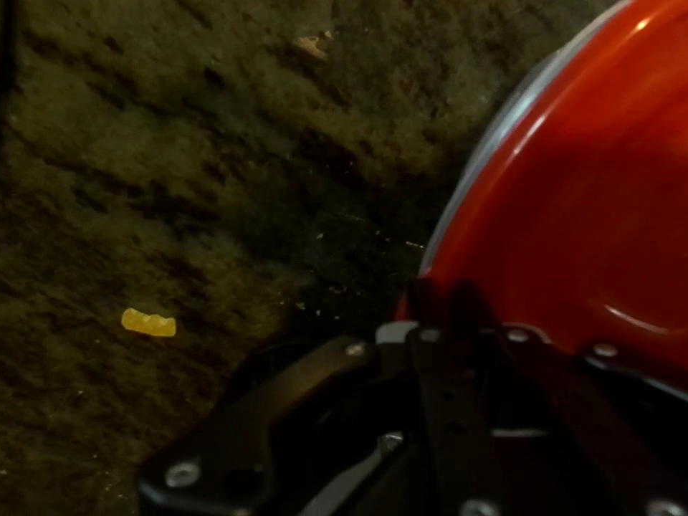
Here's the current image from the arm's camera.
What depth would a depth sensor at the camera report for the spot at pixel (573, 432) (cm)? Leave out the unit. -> 8.7
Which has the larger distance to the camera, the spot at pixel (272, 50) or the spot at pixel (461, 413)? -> spot at pixel (272, 50)
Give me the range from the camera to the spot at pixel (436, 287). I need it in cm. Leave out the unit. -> 16.6
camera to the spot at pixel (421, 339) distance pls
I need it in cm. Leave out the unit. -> 12.7
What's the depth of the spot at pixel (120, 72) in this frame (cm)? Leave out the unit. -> 22.9
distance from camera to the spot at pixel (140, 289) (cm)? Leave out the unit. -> 29.0
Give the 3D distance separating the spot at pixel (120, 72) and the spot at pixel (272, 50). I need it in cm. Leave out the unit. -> 6.7
